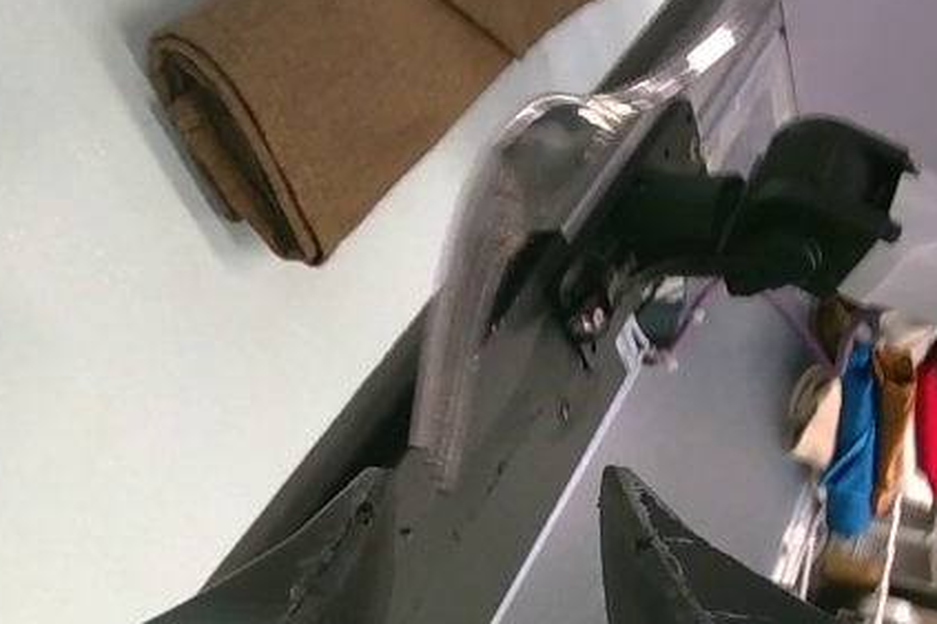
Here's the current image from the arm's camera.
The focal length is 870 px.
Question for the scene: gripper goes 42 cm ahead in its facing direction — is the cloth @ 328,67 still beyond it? no
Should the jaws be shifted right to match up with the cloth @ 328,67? no
